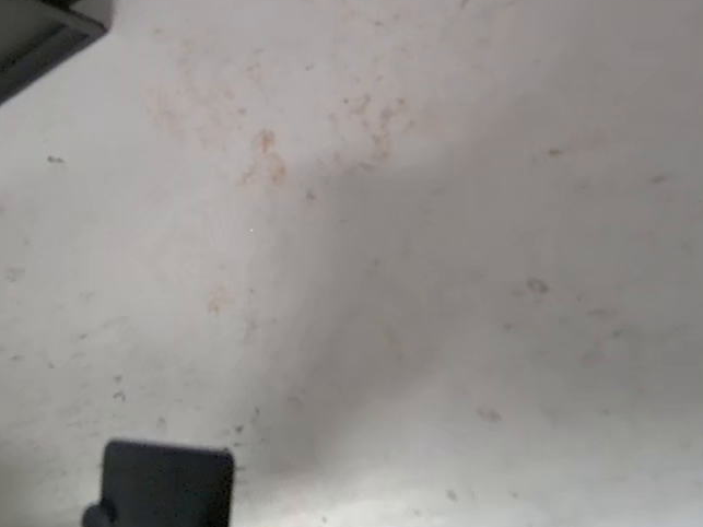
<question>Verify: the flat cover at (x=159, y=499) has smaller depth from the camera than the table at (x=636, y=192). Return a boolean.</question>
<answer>True</answer>
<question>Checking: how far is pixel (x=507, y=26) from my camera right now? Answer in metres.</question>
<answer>Roughly 0.130 m</answer>
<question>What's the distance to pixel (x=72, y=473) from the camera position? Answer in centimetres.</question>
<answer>Roughly 15.7 cm</answer>
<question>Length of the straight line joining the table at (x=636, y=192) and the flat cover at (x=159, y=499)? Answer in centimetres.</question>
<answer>Roughly 8.9 cm</answer>
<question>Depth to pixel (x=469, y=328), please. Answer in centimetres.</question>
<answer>Roughly 14.0 cm</answer>
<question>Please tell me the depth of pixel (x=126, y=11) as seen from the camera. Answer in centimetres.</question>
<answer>Roughly 14.0 cm</answer>
